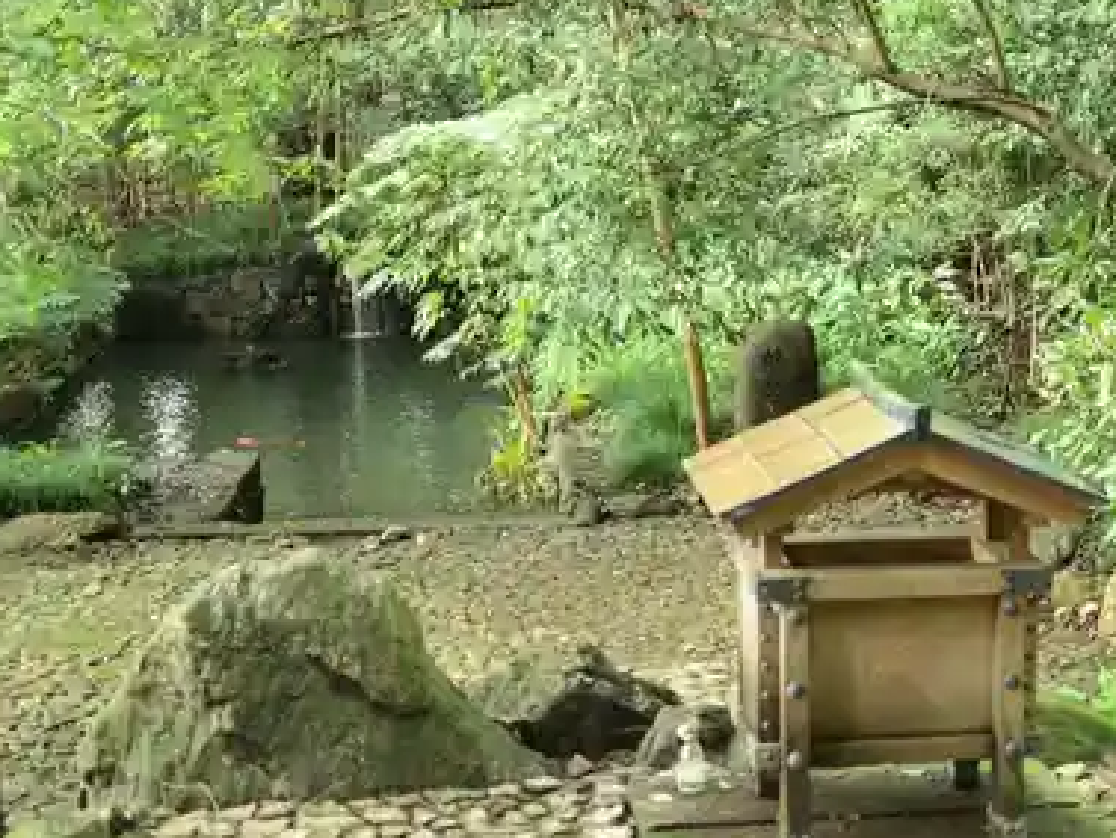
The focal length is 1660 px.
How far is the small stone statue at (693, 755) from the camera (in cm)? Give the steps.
Edge pixels: (678, 725), (703, 790)
True size ~ 20.1 cm
Size in the image = sqrt((703 - 678)**2 + (790 - 725)**2) = 70 px
Distance from the camera = focal length * true size / size in the image = 1660 * 20.1 / 70 = 476.7 cm
